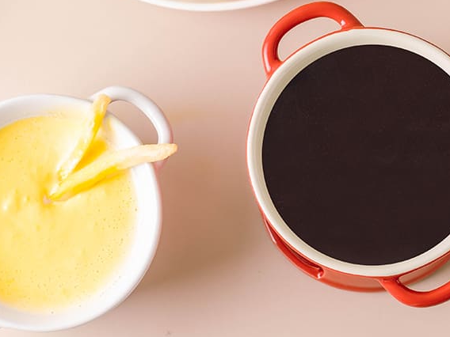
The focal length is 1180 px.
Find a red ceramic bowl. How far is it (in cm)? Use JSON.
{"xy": [328, 263], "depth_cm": 47.0}
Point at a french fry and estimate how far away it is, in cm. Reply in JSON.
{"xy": [109, 168], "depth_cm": 49.1}
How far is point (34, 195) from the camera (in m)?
0.502
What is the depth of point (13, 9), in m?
0.548
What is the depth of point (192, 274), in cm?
54.5
